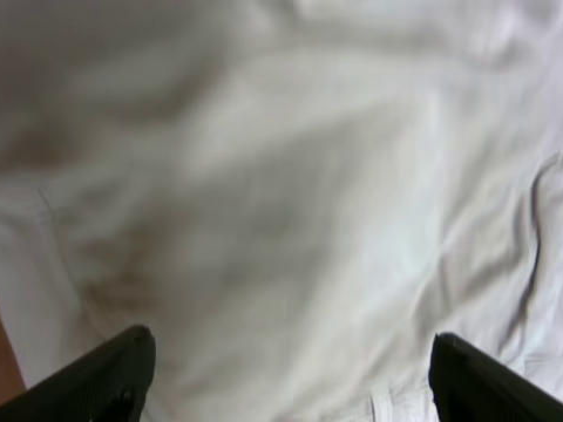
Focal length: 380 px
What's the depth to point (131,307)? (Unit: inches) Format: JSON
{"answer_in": 7.5}

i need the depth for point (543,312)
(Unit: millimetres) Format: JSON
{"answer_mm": 252}

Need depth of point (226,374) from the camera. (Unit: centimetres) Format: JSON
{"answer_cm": 21.8}

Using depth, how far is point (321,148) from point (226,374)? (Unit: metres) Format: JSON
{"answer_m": 0.139}

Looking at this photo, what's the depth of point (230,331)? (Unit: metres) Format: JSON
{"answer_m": 0.207}

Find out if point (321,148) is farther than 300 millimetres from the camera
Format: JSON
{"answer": false}

